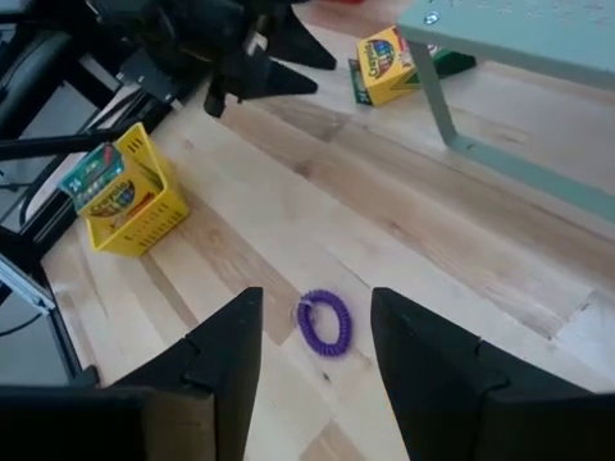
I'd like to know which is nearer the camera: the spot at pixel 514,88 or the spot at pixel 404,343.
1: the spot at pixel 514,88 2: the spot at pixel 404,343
2: the spot at pixel 404,343
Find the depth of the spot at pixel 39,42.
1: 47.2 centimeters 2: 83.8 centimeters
2: 83.8 centimeters
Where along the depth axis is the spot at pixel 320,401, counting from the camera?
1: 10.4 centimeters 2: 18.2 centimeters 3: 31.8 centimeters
3: 31.8 centimeters
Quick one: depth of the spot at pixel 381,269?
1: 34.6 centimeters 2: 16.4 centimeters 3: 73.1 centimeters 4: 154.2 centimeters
1: 34.6 centimeters
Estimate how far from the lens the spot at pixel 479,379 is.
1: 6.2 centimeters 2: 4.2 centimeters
1: 6.2 centimeters
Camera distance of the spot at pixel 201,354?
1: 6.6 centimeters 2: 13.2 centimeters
1: 6.6 centimeters
